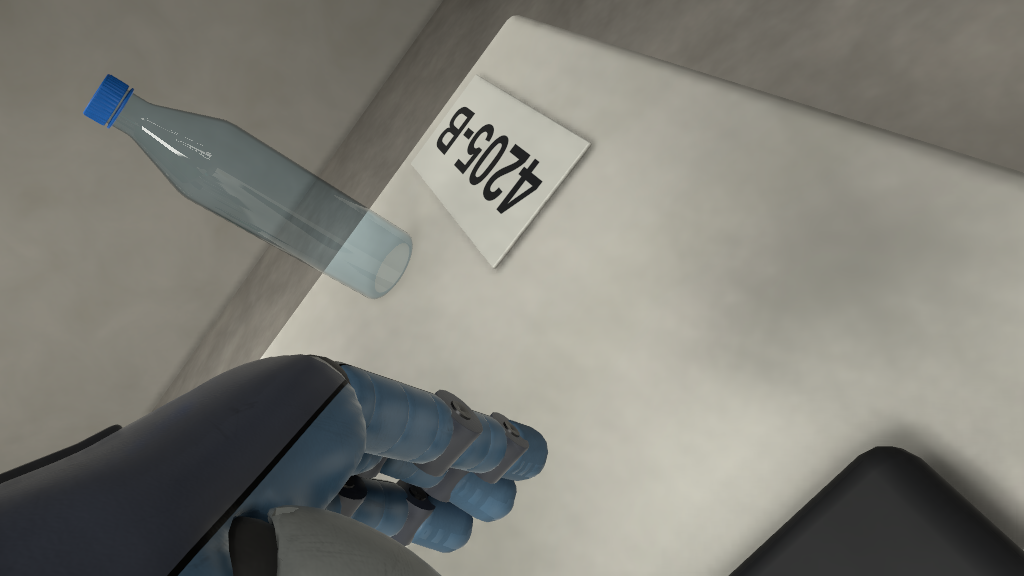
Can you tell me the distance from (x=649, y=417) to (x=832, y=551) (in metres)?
0.121

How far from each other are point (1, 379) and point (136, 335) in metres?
0.677

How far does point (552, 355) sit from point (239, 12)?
136.43 inches

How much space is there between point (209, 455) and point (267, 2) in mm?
3721

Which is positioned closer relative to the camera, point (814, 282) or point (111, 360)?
point (814, 282)

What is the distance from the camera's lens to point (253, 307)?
3.533 meters

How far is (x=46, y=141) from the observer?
3.289 m

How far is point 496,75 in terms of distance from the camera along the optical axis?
0.669m

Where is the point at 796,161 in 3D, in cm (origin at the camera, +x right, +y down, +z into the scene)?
(13.7, -6.1, 34.3)

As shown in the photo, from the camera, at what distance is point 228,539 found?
0.244 feet

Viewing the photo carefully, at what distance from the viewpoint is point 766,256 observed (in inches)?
12.96

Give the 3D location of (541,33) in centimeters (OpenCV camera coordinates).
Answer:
(2.7, -22.9, 63.8)

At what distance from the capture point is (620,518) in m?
0.320

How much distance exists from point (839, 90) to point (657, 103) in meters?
1.081

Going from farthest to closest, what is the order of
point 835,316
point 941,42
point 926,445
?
point 941,42, point 835,316, point 926,445

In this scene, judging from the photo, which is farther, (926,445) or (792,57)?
(792,57)

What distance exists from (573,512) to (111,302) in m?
3.976

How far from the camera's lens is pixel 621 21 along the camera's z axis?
6.967ft

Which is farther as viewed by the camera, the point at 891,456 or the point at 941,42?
the point at 941,42

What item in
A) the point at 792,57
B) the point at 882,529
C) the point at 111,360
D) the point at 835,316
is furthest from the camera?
the point at 111,360

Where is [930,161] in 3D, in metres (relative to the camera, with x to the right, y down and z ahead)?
(0.171, -0.052, 0.290)

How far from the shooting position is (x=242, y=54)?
3.413 m

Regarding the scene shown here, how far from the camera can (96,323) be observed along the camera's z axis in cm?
372.5
